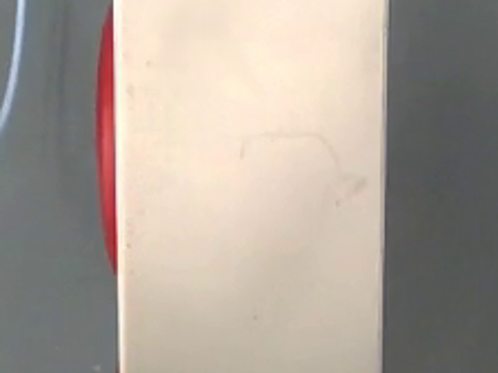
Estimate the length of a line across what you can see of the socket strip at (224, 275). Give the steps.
True span ≈ 2.8 cm
Edge pixels: (118, 275), (381, 275)
Span in pixels = 381 − 118 = 263 px
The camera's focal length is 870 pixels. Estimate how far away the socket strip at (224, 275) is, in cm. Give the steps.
Distance = focal length × true span ÷ span in pixels = 870 × 2.8 ÷ 263 = 9.3 cm
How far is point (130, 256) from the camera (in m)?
0.092
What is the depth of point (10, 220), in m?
0.324
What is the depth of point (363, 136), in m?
0.090
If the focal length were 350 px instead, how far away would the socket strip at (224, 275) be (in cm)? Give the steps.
Distance = focal length × true span ÷ span in pixels = 350 × 2.8 ÷ 263 = 3.7 cm
